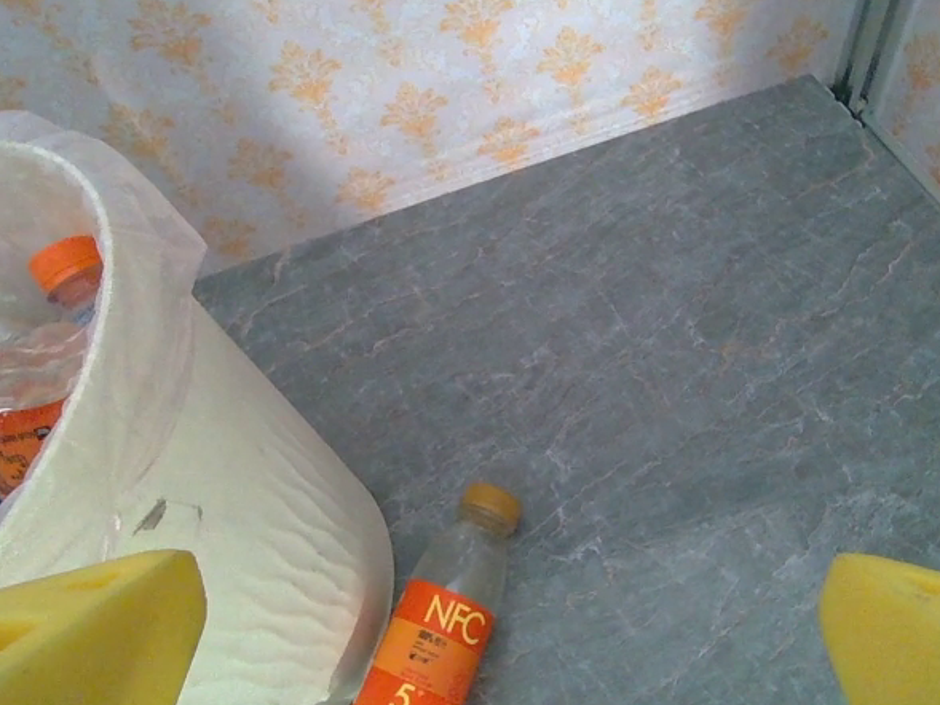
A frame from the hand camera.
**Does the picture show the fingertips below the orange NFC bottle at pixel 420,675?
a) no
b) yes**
a) no

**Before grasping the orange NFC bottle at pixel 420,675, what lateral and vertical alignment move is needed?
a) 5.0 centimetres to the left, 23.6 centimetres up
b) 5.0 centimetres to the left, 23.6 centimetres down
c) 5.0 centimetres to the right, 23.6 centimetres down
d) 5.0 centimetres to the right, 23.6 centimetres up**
b) 5.0 centimetres to the left, 23.6 centimetres down

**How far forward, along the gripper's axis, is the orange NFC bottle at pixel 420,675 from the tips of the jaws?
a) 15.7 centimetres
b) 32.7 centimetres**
a) 15.7 centimetres

